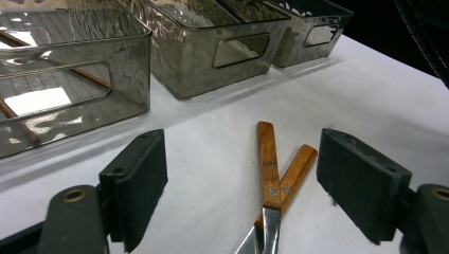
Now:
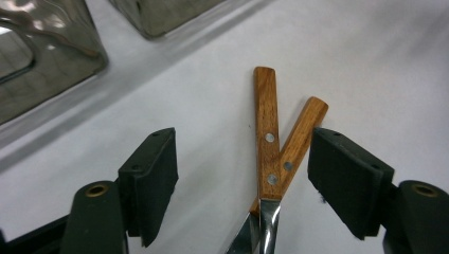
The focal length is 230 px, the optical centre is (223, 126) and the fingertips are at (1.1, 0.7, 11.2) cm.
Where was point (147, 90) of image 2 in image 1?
[175, 130]
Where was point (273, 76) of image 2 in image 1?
[272, 128]
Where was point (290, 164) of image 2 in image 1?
[288, 189]
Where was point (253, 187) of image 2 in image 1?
[257, 206]
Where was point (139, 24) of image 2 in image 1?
[174, 89]
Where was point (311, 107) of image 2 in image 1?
[303, 150]
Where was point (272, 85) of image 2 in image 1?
[271, 133]
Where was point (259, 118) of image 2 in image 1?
[261, 152]
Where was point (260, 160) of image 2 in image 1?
[262, 178]
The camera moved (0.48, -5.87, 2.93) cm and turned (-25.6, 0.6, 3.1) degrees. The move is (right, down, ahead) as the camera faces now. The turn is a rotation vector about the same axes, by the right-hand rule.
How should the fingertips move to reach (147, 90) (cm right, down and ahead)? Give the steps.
In image 1: (175, 130)
Lens distortion: small
With the camera's turn undone = (175, 130) rotated by (25.6, -0.6, -3.1) degrees = (165, 24)
Parallax in y = 24 − 90 = -66 px
Pixels from centre = 24 − 126 = -102 px
Depth = (focal length × move down − pixels from centre × move ahead) ÷ parallax = (230 × (-5.87) − (-102) × 2.93) ÷ (-66) = (-1350.1 − (-298.86)) ÷ (-66) = -1051.24 ÷ (-66) = 15.9 cm
Right of the camera = (x − centre x) × depth ÷ focal length = (147 − 223) × 15.9 ÷ 230 = -5.3 cm
Down from the camera = (y − centre y) × depth ÷ focal length = (90 − 126) × 15.9 ÷ 230 = -2.5 cm
Offset = (right, down, depth) − fingertips = (-5.3, -2.5, 15.9) − (1.1, 0.7, 11.2) = (-6.4, -3.2, 4.7) cm
If I closed now, would that point be between the fingertips? no
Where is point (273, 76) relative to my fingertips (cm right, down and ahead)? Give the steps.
In image 1: (272, 128)
Lens distortion: small
With the camera's turn undone = (272, 128) rotated by (25.6, -0.6, -3.1) degrees = (272, 15)
Parallax in y = 15 − 76 = -61 px
Pixels from centre = 15 − 126 = -111 px
Depth = (focal length × move down − pixels from centre × move ahead) ÷ parallax = (230 × (-5.87) − (-111) × 2.93) ÷ (-61) = (-1350.1 − (-325.23)) ÷ (-61) = -1024.87 ÷ (-61) = 16.8 cm
Right of the camera = (x − centre x) × depth ÷ focal length = (273 − 223) × 16.8 ÷ 230 = 3.7 cm
Down from the camera = (y − centre y) × depth ÷ focal length = (76 − 126) × 16.8 ÷ 230 = -3.7 cm
Offset = (right, down, depth) − fingertips = (3.7, -3.7, 16.8) − (1.1, 0.7, 11.2) = (2.6, -4.4, 5.6) cm
If I closed now, would that point be between the fingertips? no
